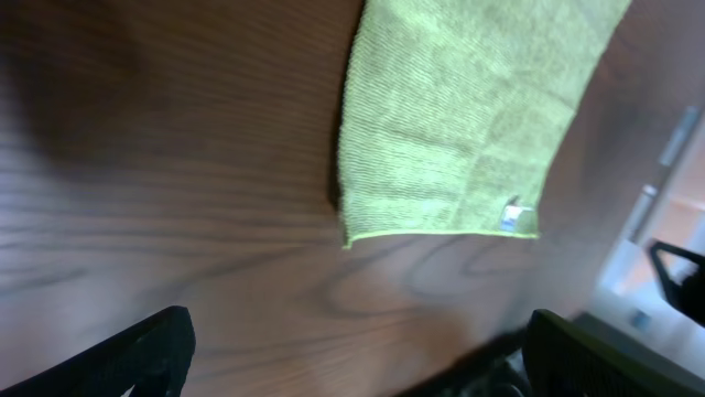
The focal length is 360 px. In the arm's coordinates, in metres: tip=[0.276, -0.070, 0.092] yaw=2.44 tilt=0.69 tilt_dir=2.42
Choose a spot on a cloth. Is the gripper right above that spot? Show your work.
Cloth: pixel (470, 70)
Spot straight below the gripper: (214, 194)
Gap right in the picture: about 0.179 m
Gap up in the picture: about 0.042 m
Picture right, in the arm's axes = (cos(yaw), sin(yaw)) = (cos(2.44), sin(2.44)) = (-0.764, 0.645)
Picture up, in the arm's axes = (-sin(yaw), cos(yaw)) = (-0.645, -0.764)
Move = gap right * picture right + gap up * picture up = 0.179 * (-0.764, 0.645) + 0.042 * (-0.645, -0.764) = (-0.164, 0.083) m
New position = tip + move = (0.276, -0.070) + (-0.164, 0.083) = (0.112, 0.013) m
Length of the move = sqrt((-0.164)^2 + 0.083^2) = 0.184 m
Lined up (within 0.02 m)? 0.184 >= 0.02, so no
